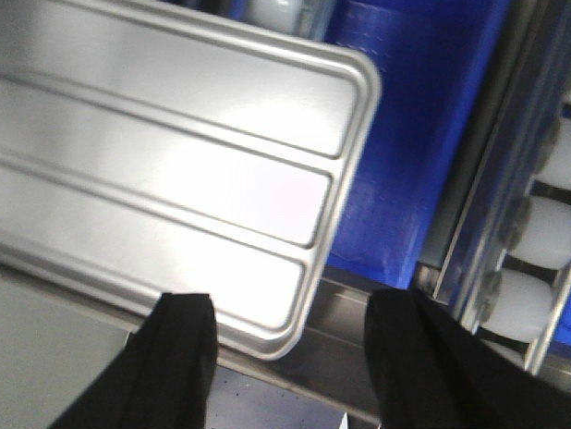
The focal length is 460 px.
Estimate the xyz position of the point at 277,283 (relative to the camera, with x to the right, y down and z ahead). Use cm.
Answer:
(-0.3, 2.9, 19.2)

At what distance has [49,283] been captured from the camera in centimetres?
20.8

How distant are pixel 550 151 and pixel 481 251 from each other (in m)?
0.057

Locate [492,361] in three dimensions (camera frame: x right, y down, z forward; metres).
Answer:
(0.035, 0.025, 0.078)

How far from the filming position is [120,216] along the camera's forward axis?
0.661 ft

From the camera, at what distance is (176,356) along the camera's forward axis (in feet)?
0.277

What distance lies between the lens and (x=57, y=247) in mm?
207

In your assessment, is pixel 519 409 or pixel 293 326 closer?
pixel 519 409

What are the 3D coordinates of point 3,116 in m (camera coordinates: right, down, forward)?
(-0.129, -0.045, 0.208)

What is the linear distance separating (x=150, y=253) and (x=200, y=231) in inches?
0.97

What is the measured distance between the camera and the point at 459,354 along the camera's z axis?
0.080m

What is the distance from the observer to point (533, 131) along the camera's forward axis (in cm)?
21.9

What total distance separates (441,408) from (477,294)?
0.162m

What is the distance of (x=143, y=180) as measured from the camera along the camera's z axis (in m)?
0.199

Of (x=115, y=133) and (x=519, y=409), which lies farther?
(x=115, y=133)

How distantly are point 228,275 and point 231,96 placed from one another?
76 millimetres

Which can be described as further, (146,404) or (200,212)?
(200,212)

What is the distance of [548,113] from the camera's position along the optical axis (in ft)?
0.718

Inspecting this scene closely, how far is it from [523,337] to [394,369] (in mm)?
157

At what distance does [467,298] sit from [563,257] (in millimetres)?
46

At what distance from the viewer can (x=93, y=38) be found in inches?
7.70
